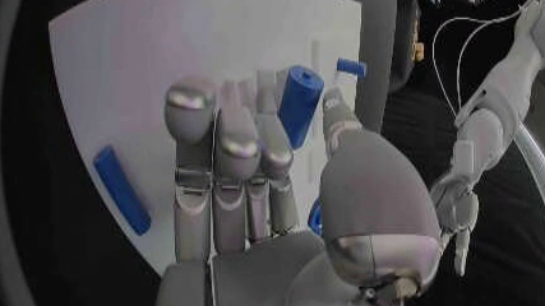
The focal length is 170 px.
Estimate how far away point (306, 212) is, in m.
0.293
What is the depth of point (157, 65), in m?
0.083
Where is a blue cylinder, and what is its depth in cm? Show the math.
Location: (299, 103)
Endpoints: (280, 102), (314, 113)
Apparent size = sqrt((314 - 280)^2 + (113 - 102)^2) = 36 px
True size: about 3.2 cm
Distance = focal length * true size / apparent size = 170 * 3.2 / 36 = 15.1 cm
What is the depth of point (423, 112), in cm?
195.8
